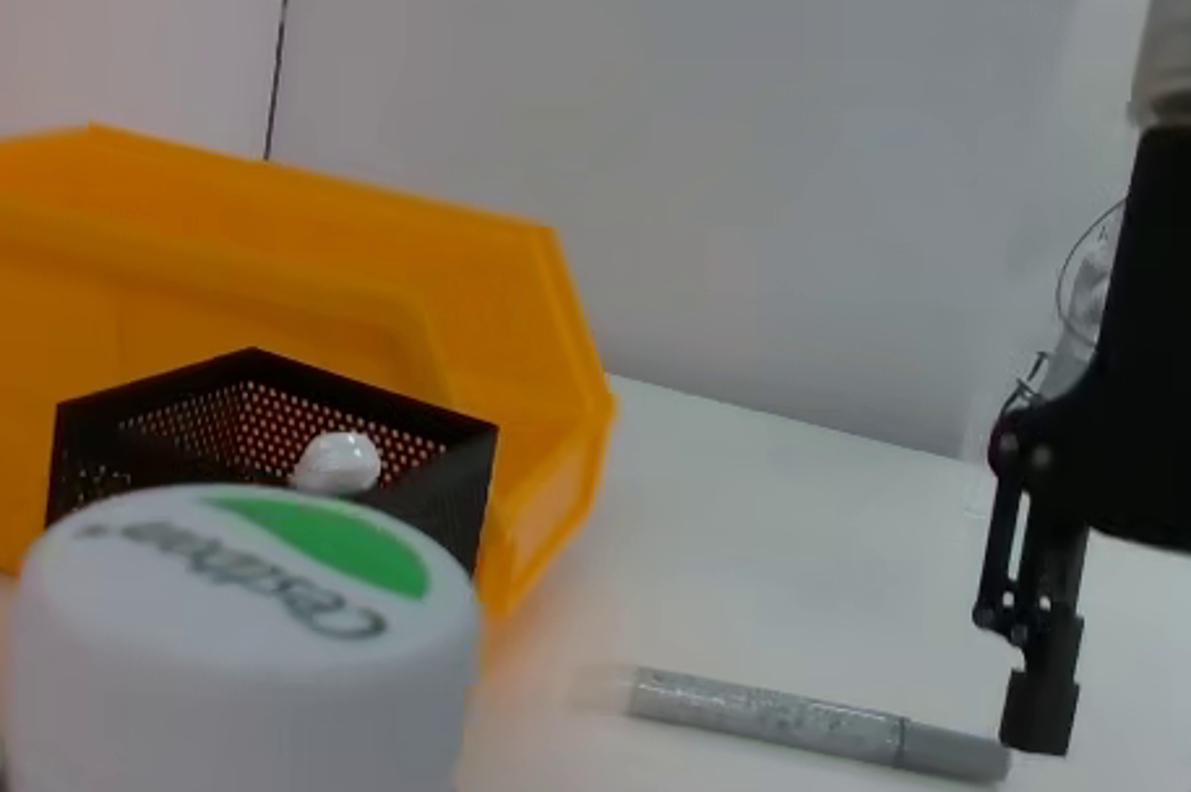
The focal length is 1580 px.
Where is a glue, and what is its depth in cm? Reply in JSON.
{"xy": [811, 725], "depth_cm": 46.9}
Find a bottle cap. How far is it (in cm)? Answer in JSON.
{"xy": [235, 623], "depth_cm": 10.3}
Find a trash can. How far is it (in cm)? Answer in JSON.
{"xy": [147, 326], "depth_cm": 45.1}
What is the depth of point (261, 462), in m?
0.40
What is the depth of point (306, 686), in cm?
10.0
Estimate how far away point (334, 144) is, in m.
0.84
